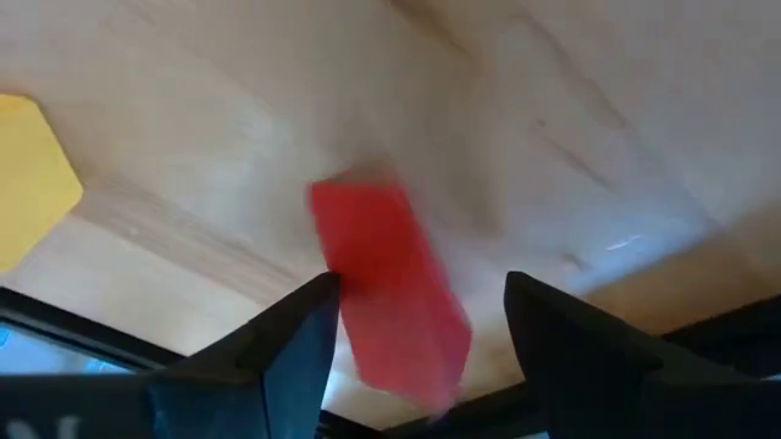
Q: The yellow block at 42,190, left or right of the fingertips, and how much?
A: left by 0.095 metres
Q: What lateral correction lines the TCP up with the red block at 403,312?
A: left by 0.006 metres
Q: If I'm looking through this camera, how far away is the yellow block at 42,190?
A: approximately 0.095 metres
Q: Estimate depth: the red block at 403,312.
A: approximately 0.118 metres
